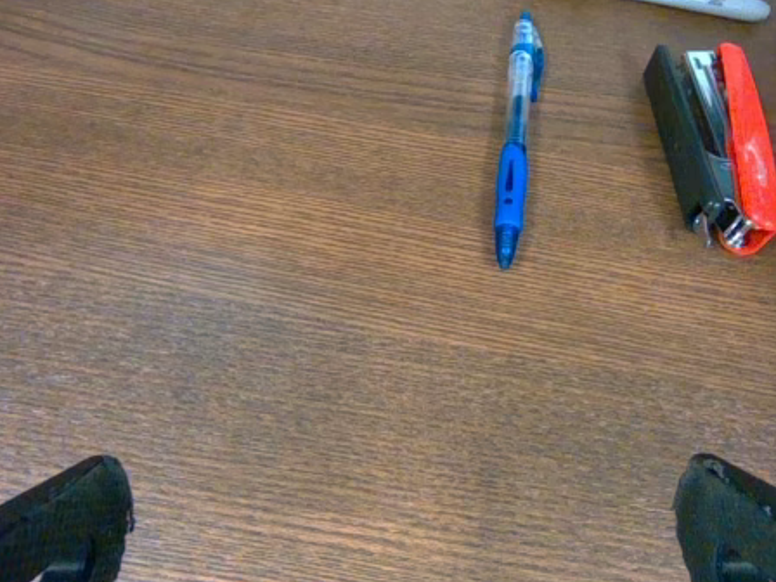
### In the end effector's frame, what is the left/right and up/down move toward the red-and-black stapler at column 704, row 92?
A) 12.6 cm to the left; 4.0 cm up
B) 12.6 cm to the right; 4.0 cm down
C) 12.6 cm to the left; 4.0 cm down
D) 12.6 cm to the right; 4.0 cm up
D

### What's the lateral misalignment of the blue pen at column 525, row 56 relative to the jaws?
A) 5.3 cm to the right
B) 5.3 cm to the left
A

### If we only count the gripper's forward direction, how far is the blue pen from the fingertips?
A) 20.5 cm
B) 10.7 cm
A

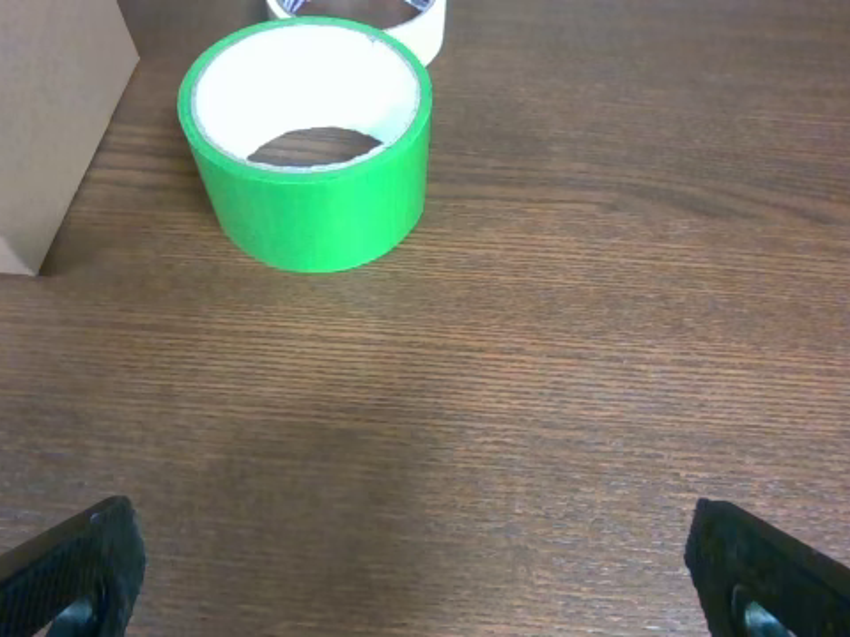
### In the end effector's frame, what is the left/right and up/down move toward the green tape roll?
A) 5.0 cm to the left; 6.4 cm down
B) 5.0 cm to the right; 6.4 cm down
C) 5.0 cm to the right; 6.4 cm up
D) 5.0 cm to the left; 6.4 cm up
D

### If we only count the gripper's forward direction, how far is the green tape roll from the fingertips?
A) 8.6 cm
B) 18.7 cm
B

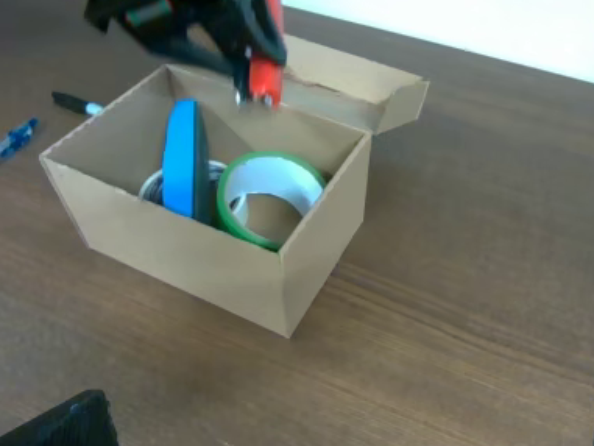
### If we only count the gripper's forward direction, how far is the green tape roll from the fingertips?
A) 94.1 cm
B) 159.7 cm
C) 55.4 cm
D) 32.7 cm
D

